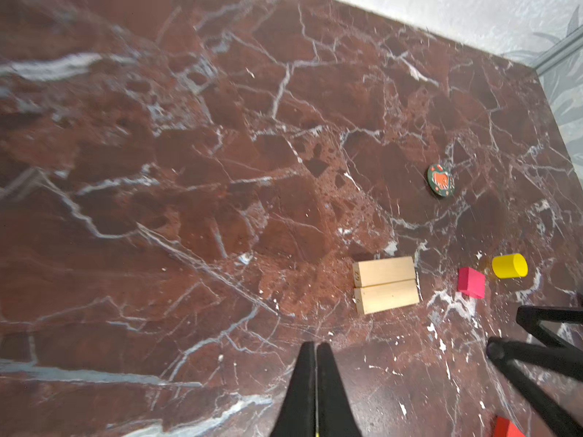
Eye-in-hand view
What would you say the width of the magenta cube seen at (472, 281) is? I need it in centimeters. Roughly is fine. Approx. 4 cm.
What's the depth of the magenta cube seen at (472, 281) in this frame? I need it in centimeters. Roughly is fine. Approx. 32 cm.
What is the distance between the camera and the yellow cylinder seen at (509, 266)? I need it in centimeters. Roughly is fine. Approx. 34 cm.
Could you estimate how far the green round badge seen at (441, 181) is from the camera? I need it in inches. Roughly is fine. Approx. 14 in.
